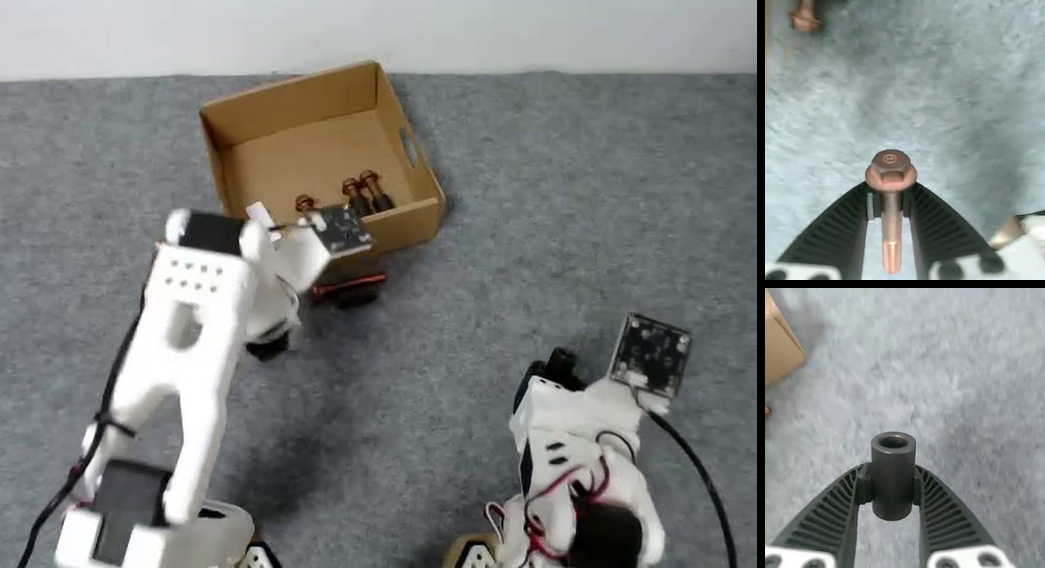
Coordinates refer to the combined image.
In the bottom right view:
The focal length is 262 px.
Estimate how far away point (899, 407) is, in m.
0.25
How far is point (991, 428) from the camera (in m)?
0.23
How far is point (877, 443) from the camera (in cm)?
11.7
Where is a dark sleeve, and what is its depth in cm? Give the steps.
Position in the image: (893, 473)
Edge pixels: (887, 520), (894, 431)
Size in the image = sqrt((894 - 887)^2 + (520 - 431)^2) = 89 px
Actual size ≈ 4.2 cm
Distance = focal length * actual size / size in the image = 262 * 4.2 / 89 = 12.4 cm
